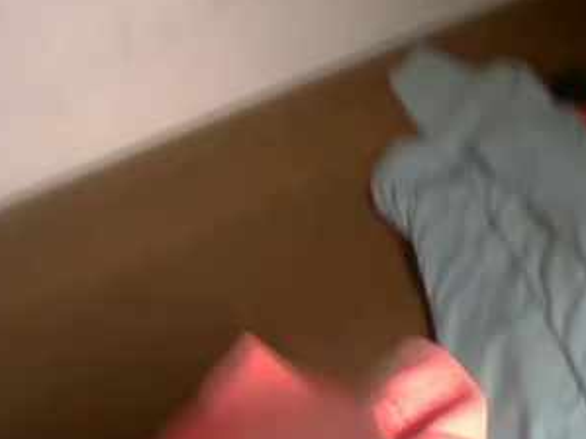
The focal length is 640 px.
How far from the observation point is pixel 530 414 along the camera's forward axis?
1.529ft

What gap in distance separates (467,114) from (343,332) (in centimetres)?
26.3

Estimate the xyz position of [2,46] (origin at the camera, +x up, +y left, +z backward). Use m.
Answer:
(0.156, 0.256, -0.639)

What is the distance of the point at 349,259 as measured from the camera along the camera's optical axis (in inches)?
24.32

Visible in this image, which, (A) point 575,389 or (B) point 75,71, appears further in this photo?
(B) point 75,71

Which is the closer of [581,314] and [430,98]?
[581,314]

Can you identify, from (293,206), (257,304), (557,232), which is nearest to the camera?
(557,232)

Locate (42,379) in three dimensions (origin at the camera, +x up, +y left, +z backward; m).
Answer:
(-0.149, 0.227, -0.633)

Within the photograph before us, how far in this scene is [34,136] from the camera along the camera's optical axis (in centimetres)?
72.0

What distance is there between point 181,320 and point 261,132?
234mm

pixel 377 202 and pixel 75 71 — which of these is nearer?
pixel 377 202

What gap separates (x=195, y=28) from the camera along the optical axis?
0.68 metres

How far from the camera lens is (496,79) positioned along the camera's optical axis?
65.6cm

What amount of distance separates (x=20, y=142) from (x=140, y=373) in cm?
28.3

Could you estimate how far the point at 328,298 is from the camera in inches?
23.63

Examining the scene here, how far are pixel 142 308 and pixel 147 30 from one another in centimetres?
27.3

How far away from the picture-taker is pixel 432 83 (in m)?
0.71

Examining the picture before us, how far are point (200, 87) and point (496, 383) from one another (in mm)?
455

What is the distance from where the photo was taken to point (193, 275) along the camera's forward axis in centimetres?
65.5

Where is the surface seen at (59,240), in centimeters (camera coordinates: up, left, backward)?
(-2.3, 23.9, -72.4)

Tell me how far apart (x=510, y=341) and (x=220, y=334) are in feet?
0.88

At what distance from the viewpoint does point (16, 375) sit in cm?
64.3

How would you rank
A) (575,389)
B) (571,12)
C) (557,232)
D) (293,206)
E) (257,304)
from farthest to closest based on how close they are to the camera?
1. (571,12)
2. (293,206)
3. (257,304)
4. (557,232)
5. (575,389)
